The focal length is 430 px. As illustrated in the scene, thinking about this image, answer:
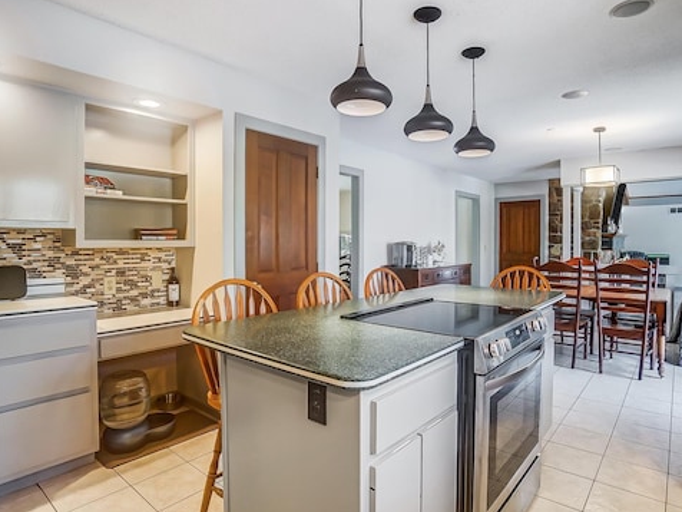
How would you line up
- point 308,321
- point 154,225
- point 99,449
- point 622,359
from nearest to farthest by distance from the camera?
point 308,321
point 99,449
point 154,225
point 622,359

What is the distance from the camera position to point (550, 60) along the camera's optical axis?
9.08ft

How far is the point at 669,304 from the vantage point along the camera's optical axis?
4.39 metres

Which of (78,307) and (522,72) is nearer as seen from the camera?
(78,307)

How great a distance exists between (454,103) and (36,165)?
3042mm

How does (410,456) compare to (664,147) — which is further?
(664,147)

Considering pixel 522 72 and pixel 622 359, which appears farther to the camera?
pixel 622 359

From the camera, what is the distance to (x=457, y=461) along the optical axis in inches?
59.9

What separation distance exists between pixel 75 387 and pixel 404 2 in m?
2.69

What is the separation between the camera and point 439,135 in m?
2.30

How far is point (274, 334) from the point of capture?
5.22ft

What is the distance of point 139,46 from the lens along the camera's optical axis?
2560 mm

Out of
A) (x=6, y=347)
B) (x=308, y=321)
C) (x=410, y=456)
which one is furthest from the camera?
(x=6, y=347)

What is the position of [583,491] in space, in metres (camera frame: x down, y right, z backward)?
(1.21, 1.25, -2.15)

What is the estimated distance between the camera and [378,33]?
2.45m

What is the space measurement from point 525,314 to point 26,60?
2.74m

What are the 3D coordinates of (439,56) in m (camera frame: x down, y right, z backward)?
(-1.30, 0.64, -2.73)

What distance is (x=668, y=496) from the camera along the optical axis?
6.80ft

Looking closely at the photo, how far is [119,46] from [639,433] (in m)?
4.02

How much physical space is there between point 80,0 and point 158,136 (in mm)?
1119

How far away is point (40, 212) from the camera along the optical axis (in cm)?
249

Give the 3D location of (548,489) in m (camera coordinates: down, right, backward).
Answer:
(1.21, 1.08, -2.17)

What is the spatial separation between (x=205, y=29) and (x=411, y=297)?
1978mm
